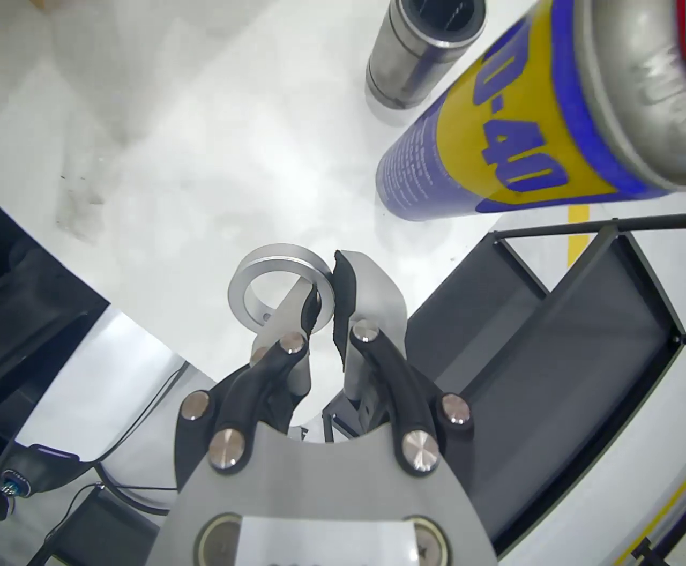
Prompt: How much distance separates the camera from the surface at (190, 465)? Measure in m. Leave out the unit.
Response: 0.060

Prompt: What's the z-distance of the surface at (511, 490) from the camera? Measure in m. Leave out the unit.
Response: 0.489

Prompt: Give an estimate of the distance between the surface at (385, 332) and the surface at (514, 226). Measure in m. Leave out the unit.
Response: 0.949

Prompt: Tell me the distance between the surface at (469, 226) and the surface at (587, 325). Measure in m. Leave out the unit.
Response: 0.476

